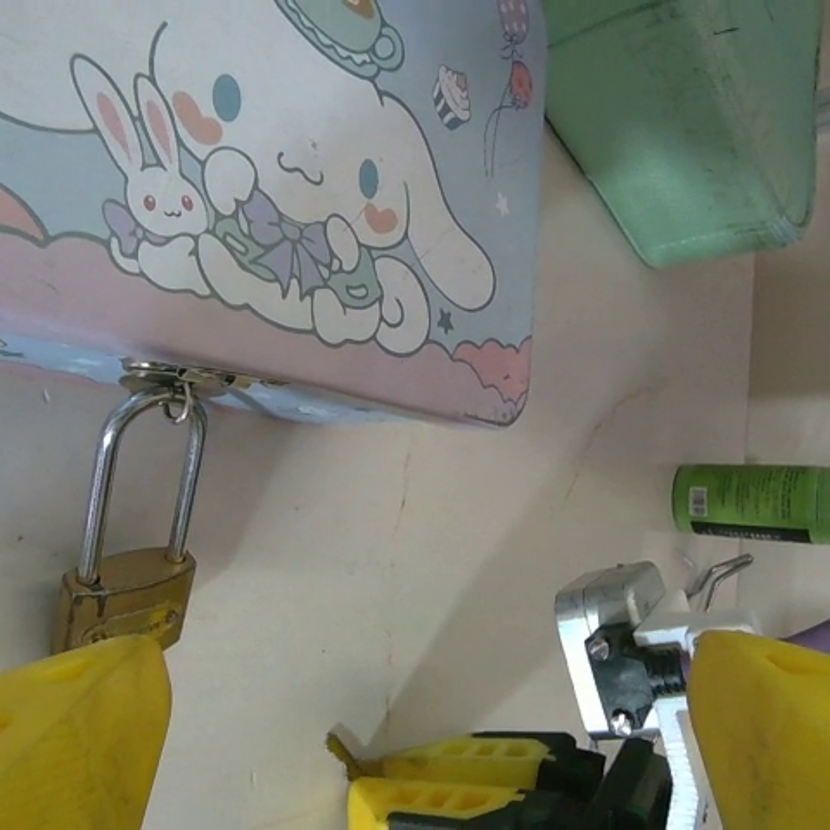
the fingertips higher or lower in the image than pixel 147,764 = Higher.
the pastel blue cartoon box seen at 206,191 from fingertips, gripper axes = Left by 0.037 m, then up by 0.055 m, then forward by 0.048 m.
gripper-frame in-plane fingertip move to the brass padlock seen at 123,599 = Left by 0.069 m, then down by 0.034 m.
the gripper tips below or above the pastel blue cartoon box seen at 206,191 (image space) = Below.
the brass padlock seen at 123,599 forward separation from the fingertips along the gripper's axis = 0.049 m.
